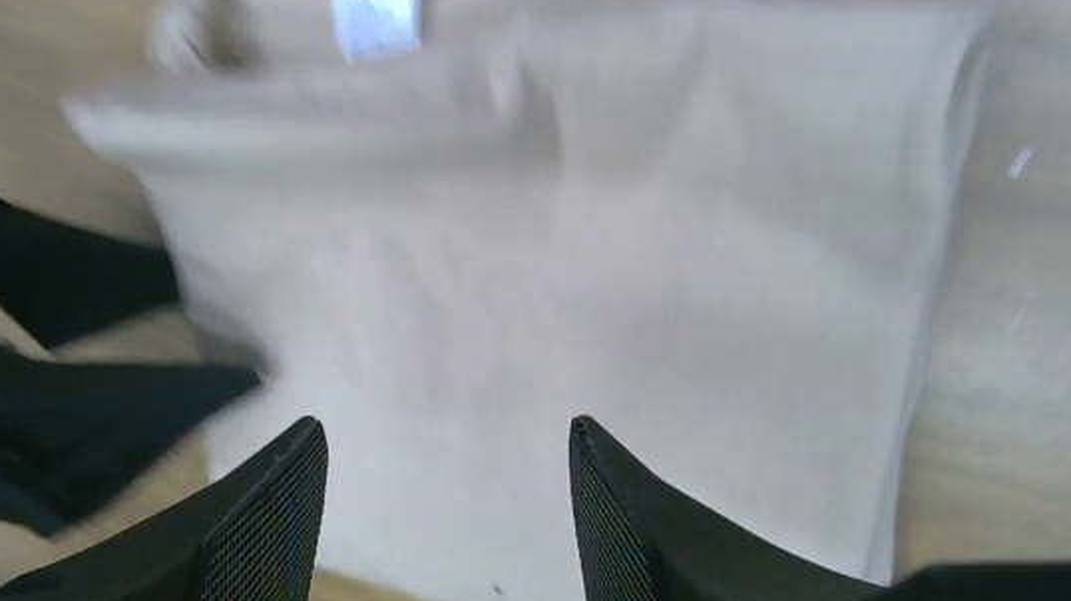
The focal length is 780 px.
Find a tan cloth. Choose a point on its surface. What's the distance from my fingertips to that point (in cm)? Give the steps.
Where the fingertips would meet: pixel (443, 432), depth ≈ 14.9 cm
Tan cloth: pixel (643, 205), depth ≈ 24.0 cm
Ahead = object depth − fingertip depth = 24.0 − 14.9 = 9.1 cm
Right of the fingertips ≈ 5.8 cm
Down from the fingertips ≈ -5.7 cm
Total distance = √(ahead² + right² + down²) = √(9.1² + 5.8² + (-5.7)²) = 12.2 cm
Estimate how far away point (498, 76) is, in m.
0.233
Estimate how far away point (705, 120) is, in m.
0.221
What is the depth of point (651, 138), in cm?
23.0
